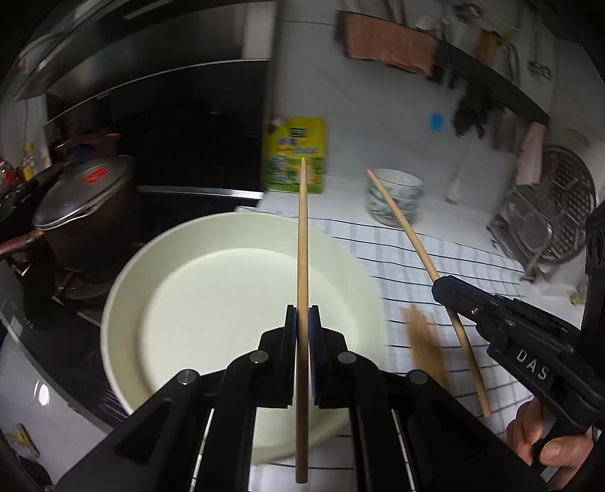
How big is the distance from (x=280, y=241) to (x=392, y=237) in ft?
0.73

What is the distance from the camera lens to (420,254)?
0.16 m

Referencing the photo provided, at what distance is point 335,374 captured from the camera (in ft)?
0.25

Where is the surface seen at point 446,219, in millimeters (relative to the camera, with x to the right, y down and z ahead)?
(399, -94, 547)

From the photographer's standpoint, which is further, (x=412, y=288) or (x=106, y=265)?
(x=412, y=288)

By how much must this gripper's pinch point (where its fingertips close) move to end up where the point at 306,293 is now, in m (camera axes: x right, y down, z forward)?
(0.002, -0.012, 0.003)

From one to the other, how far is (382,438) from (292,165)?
0.52 meters

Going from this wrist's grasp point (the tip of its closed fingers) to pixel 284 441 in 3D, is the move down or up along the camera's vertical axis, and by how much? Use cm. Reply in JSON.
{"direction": "down", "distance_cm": 13.8}

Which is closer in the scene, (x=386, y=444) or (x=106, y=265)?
(x=386, y=444)

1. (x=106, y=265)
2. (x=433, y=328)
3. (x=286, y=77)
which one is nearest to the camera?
(x=106, y=265)

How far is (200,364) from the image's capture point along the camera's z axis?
208 mm

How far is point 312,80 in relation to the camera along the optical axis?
39.5 cm

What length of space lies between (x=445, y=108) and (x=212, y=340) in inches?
24.65

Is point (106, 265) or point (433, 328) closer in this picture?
point (106, 265)

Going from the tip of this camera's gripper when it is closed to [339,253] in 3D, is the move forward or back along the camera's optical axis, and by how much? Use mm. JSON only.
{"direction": "forward", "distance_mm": 151}

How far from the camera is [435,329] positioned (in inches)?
11.58

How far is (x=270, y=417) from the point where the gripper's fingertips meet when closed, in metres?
0.13

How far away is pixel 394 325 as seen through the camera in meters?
0.30

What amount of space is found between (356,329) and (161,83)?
0.58 metres

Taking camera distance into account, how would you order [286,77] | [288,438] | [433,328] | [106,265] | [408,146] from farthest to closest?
[408,146]
[286,77]
[433,328]
[106,265]
[288,438]

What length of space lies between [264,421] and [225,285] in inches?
6.83

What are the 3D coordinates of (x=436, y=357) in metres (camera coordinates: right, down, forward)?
(0.187, 0.145, 0.259)

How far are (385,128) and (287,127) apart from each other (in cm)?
22.2

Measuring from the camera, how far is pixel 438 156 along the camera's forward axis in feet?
1.52

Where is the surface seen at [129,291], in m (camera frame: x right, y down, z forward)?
(-0.203, 0.044, 0.214)

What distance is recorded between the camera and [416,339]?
280 millimetres

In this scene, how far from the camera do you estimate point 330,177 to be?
0.54 meters
